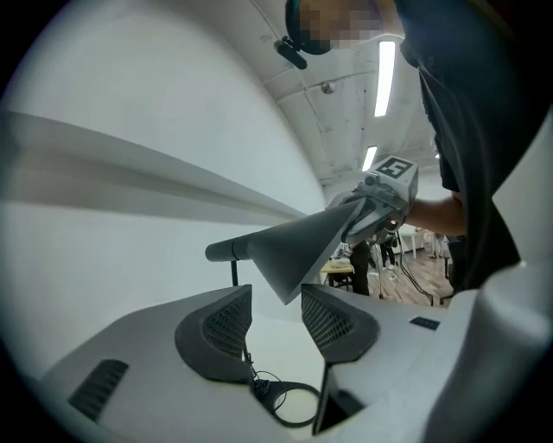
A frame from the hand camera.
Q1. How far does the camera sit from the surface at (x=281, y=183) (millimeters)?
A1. 1033

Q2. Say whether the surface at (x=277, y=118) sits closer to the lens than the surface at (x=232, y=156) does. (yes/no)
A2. No.

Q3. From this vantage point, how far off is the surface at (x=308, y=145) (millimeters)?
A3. 2344

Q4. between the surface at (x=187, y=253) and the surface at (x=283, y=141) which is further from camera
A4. surface at (x=283, y=141)

